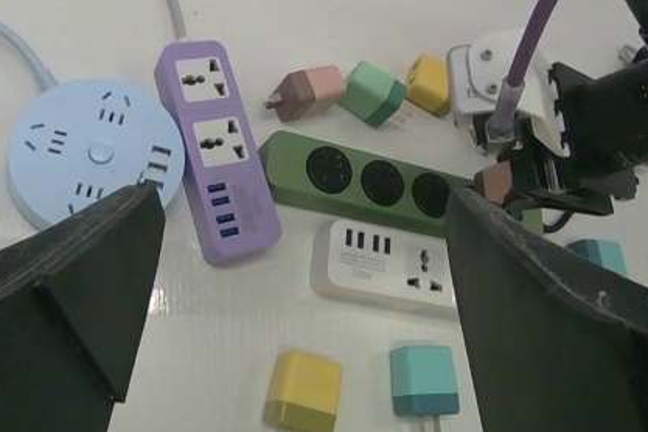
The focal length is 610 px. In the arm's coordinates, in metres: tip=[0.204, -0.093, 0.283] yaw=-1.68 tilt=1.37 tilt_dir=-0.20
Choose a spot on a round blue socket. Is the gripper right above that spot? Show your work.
Round blue socket: pixel (95, 137)
Where the gripper would land: (140, 333)
Offset right in the image ≈ -0.049 m
Offset up in the image ≈ 0.113 m
Image right, in the arm's axes = (cos(yaw), sin(yaw)) = (cos(-1.68), sin(-1.68)) = (-0.109, -0.994)
Image up, in the arm's axes = (-sin(yaw), cos(yaw)) = (0.994, -0.109)
Move = offset right × image right + offset up × image up = -0.049 × (-0.109, -0.994) + 0.113 × (0.994, -0.109) = (0.118, 0.036) m
Goal = tip + move = (0.204, -0.093) + (0.118, 0.036) = (0.322, -0.057) m
Length of the move = √(0.118² + 0.036²) = 0.123 m
Lined up (within 0.02 m)? 0.123 ≥ 0.02, so no
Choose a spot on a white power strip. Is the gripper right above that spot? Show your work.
White power strip: pixel (365, 263)
Where the gripper would land: (140, 333)
Offset right in the image ≈ 0.145 m
Offset up in the image ≈ 0.054 m
Image right, in the arm's axes = (cos(yaw), sin(yaw)) = (cos(-1.68), sin(-1.68)) = (-0.109, -0.994)
Image up, in the arm's axes = (-sin(yaw), cos(yaw)) = (0.994, -0.109)
Move = offset right × image right + offset up × image up = 0.145 × (-0.109, -0.994) + 0.054 × (0.994, -0.109) = (0.038, -0.150) m
Goal = tip + move = (0.204, -0.093) + (0.038, -0.150) = (0.242, -0.243) m
Length of the move = √(0.038² + (-0.150)²) = 0.155 m
Lined up (within 0.02 m)? 0.155 ≥ 0.02, so no
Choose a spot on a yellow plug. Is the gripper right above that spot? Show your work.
Yellow plug: pixel (428, 83)
Where the gripper would land: (140, 333)
Offset right in the image ≈ 0.210 m
Offset up in the image ≈ 0.220 m
Image right, in the arm's axes = (cos(yaw), sin(yaw)) = (cos(-1.68), sin(-1.68)) = (-0.109, -0.994)
Image up, in the arm's axes = (-sin(yaw), cos(yaw)) = (0.994, -0.109)
Move = offset right × image right + offset up × image up = 0.210 × (-0.109, -0.994) + 0.220 × (0.994, -0.109) = (0.196, -0.233) m
Goal = tip + move = (0.204, -0.093) + (0.196, -0.233) = (0.400, -0.326) m
Length of the move = √(0.196² + (-0.233)²) = 0.304 m
Lined up (within 0.02 m)? 0.304 ≥ 0.02, so no
